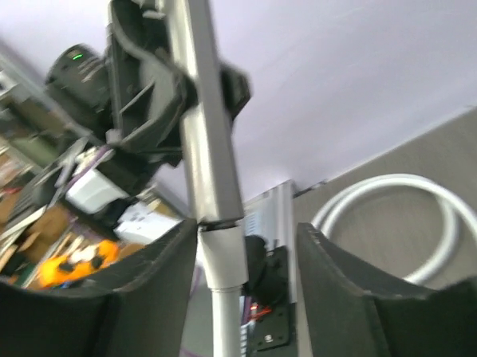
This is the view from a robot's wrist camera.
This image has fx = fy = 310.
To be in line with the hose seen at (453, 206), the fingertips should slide 29.9 cm to the right.
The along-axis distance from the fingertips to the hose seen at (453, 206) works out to 19.4 cm.
